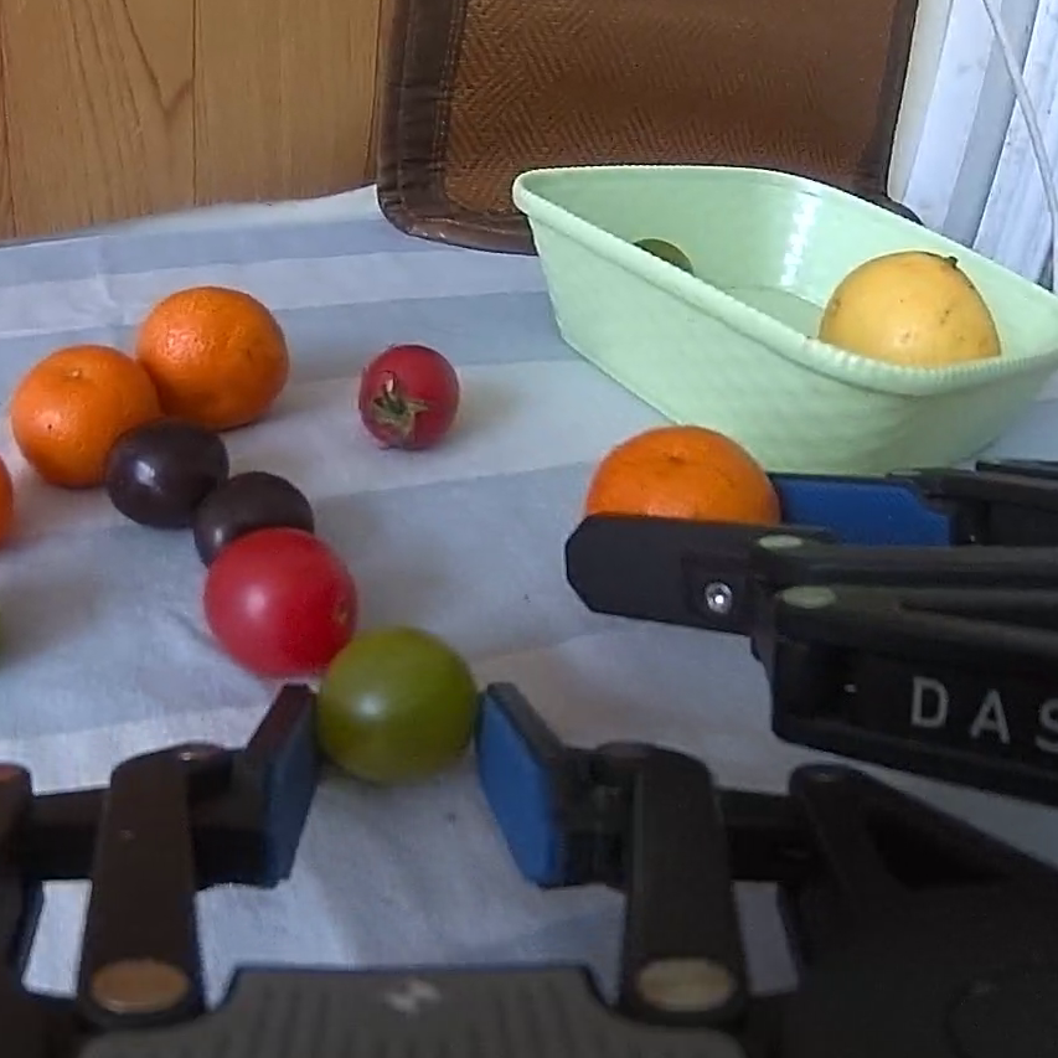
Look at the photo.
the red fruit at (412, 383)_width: 1 inch
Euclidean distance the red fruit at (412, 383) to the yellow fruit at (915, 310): 6 inches
